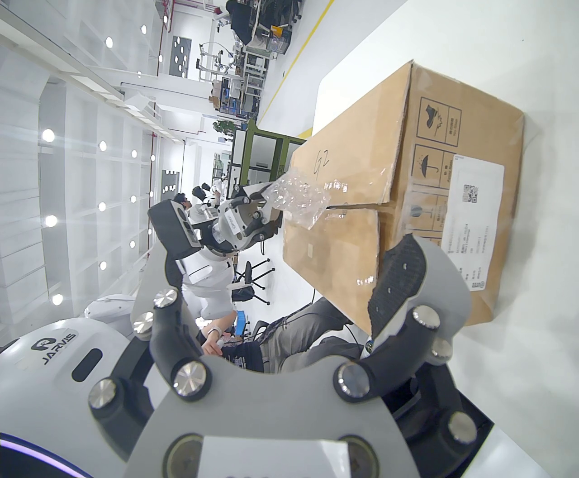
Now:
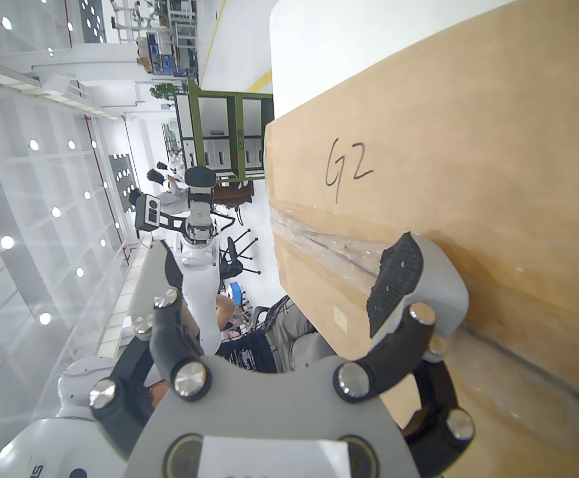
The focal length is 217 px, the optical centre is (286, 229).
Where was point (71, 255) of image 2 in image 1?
[101, 248]
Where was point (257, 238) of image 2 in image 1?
[274, 268]
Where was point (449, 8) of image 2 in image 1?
hidden
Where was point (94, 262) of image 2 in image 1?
[119, 260]
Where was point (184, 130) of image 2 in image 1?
[235, 158]
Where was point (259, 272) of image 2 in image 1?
[269, 303]
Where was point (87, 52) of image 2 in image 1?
[170, 82]
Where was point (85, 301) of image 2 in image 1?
[99, 292]
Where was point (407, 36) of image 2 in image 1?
hidden
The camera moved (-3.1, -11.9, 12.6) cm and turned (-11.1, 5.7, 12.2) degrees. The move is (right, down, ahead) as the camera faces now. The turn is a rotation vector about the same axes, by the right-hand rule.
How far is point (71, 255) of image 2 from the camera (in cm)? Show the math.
Match in image 1: (101, 248)
Lens distortion: too large to triangulate
Depth ~ 462.0 cm
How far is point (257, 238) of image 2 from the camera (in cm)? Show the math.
Match in image 1: (274, 268)
Lens distortion: small
With the camera's turn undone = (274, 268) rotated by (11.1, -5.7, -12.2) degrees = (257, 230)
Disparity in y = 230 - 238 = -8 px, too small to triangulate
Depth ~ 341.7 cm
